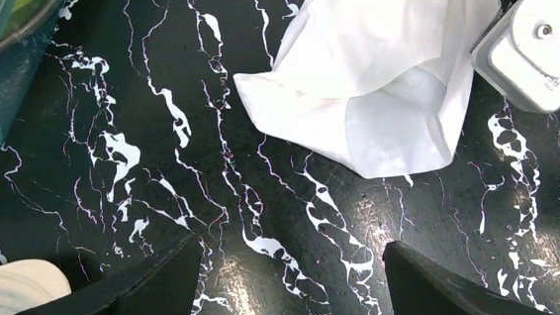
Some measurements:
Aligning the TCP with the white cloth at 367,86 requires a shift to the right.
Only counting the approach direction, the white cloth at 367,86 is forward of the fingertip plane by 194 millimetres.
